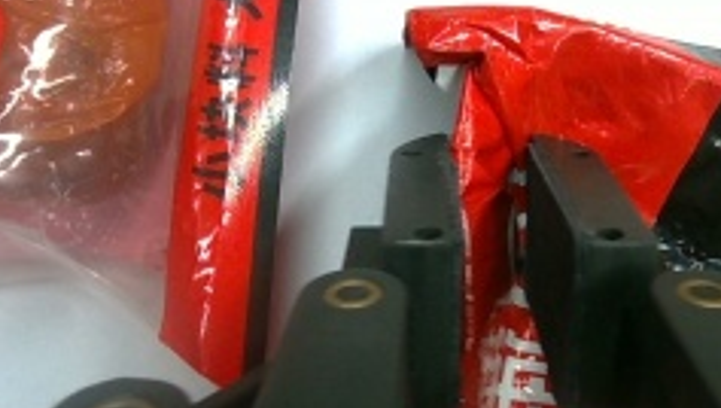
How far off is the surface at (369, 318) from whoever took this picture?
A. 26.3 cm
B. 6.7 cm
C. 52.1 cm
D. 13.3 cm
B
How far off is the surface at (330, 199) from whoever took this picture?
A. 101.0 cm
B. 11.5 cm
C. 49.0 cm
D. 23.7 cm
B
How far off is the surface at (406, 239) from whoever took this picture?
A. 7.3 cm
B. 17.7 cm
C. 11.4 cm
A
How far off is the surface at (327, 184) from whoever took this picture?
A. 4.4 cm
B. 11.6 cm
C. 7.1 cm
B
How far off is the surface at (232, 117) from whoever took this picture?
A. 2.8 cm
B. 4.4 cm
C. 6.7 cm
D. 10.2 cm
D
How far off is the surface at (275, 211) from whoever took this picture?
A. 10.1 cm
B. 4.8 cm
A
Can you tell how far the surface at (147, 178) is from the camera?
A. 9.8 cm
B. 6.2 cm
C. 2.4 cm
D. 3.9 cm
A
